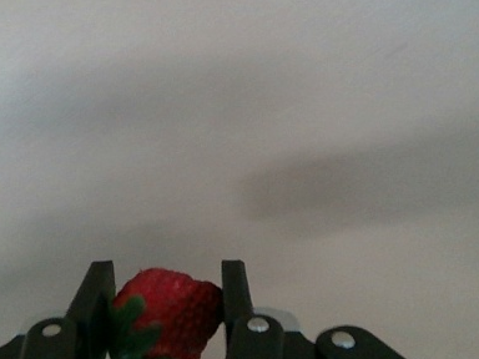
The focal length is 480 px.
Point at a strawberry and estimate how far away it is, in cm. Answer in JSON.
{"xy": [166, 313], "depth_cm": 13.5}
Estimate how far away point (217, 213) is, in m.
0.23
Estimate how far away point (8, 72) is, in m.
0.24
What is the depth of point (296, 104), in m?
0.22
